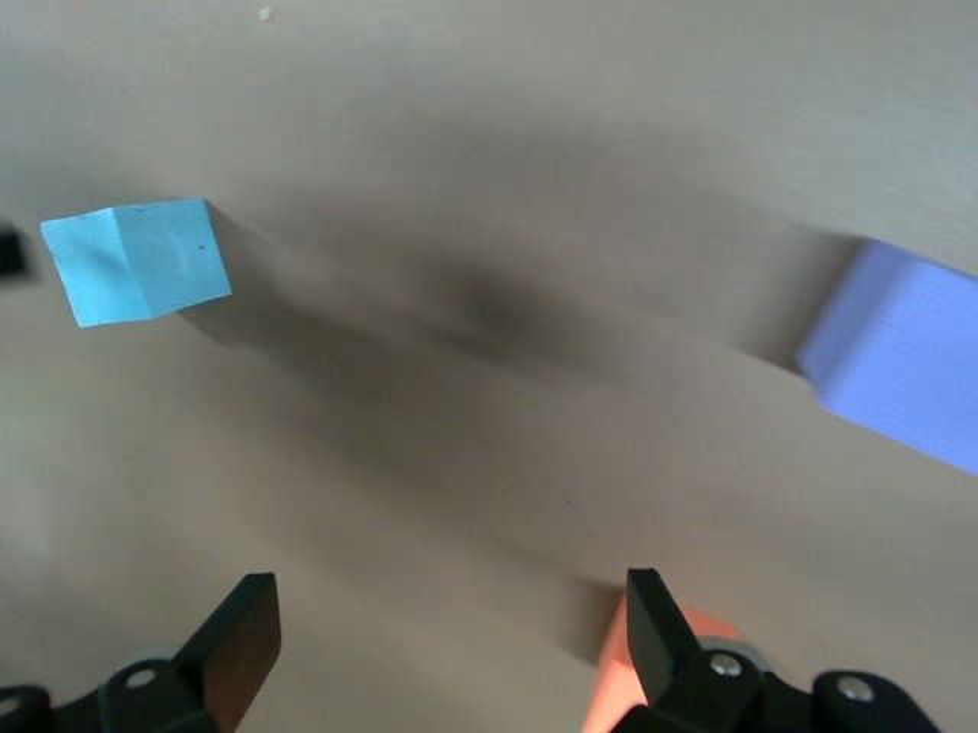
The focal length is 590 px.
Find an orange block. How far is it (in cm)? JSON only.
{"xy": [616, 684], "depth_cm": 29.1}
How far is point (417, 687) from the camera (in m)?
0.436
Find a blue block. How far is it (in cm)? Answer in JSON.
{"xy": [135, 260], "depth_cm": 31.0}
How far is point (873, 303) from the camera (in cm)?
20.9
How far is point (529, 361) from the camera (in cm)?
31.8
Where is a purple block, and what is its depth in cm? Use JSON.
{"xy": [902, 374], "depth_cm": 20.2}
